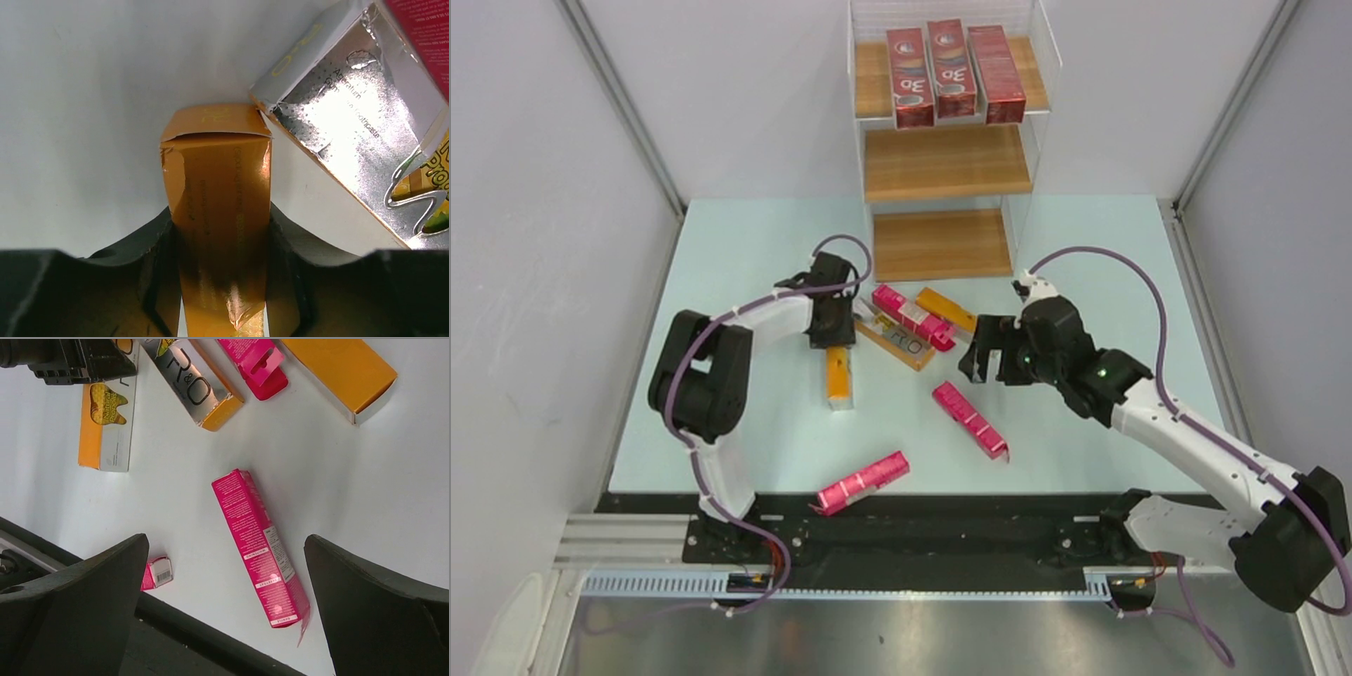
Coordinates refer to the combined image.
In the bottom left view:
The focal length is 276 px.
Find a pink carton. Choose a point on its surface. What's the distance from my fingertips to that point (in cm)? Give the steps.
Where the fingertips would meet: pixel (225, 540), depth ≈ 14.9 cm
Pink carton: pixel (258, 545), depth ≈ 26.7 cm
Ahead = object depth - fingertip depth = 26.7 - 14.9 = 11.8 cm
Right of the fingertips ≈ 3.0 cm
Down from the fingertips ≈ 1.8 cm
Straight-line distance = sqrt(ahead^2 + right^2 + down^2) = sqrt(11.8^2 + 3.0^2 + 1.8^2) = 12.3 cm
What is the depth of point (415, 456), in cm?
23.8
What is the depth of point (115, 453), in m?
0.341
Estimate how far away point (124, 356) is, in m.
0.332
